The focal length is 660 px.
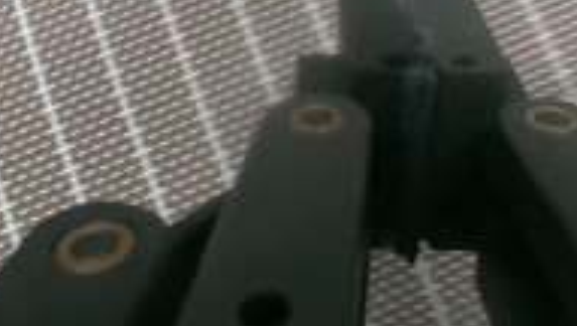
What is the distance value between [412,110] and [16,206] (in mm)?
72

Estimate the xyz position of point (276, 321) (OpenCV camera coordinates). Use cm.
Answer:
(-0.1, 1.3, 5.8)

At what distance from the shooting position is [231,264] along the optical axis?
0.061m

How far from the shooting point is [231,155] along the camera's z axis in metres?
0.117

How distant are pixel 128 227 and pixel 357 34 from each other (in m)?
0.041

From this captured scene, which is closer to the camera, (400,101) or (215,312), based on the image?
(215,312)

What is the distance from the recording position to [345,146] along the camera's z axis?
0.075 meters

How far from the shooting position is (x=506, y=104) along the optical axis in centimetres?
8.1

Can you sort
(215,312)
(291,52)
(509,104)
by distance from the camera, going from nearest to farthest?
(215,312)
(509,104)
(291,52)

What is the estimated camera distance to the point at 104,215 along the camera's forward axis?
0.071 m

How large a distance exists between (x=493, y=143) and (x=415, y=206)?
15 millimetres

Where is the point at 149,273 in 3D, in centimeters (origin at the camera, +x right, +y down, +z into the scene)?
(-1.3, 1.0, 6.4)

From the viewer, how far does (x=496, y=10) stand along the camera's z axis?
0.382ft

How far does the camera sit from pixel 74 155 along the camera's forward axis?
4.68 inches

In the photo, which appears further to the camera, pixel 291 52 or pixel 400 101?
pixel 291 52

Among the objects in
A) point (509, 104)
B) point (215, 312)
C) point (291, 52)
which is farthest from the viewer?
point (291, 52)

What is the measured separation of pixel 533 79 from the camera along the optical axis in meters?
0.115

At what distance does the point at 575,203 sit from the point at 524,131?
0.014m

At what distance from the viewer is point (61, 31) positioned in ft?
0.398

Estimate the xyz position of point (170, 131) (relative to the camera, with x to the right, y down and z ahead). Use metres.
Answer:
(-0.020, -0.006, 0.118)

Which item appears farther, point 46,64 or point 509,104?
point 46,64

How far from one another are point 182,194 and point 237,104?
0.060ft

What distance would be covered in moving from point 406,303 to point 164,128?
0.169 ft
